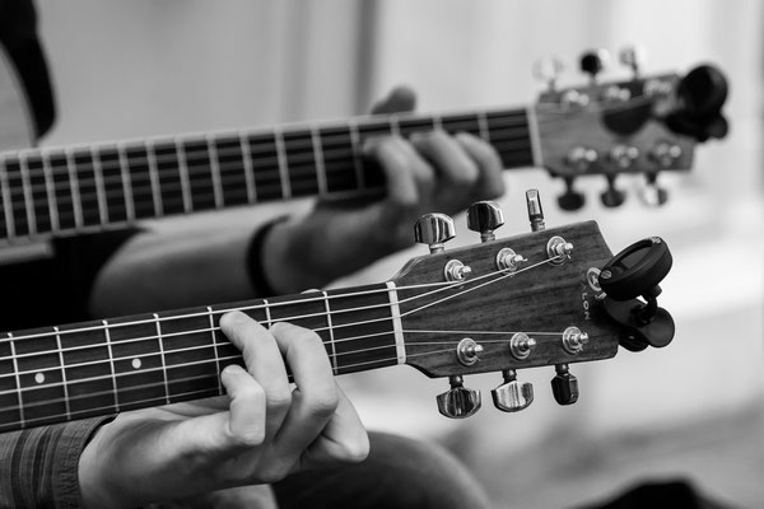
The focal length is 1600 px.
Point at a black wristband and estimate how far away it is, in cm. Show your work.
Position in the image: (257, 258)
Opposite edges: (256, 294), (268, 222)
Span in pixels = √((268 − 256)² + (294 − 222)²) = 73 px
True span ≈ 5.5 cm
Distance from the camera = focal length × true span ÷ span in pixels = 1600 × 5.5 ÷ 73 = 120.5 cm
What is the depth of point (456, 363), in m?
0.89
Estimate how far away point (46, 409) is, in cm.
85.3
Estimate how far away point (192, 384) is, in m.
0.86
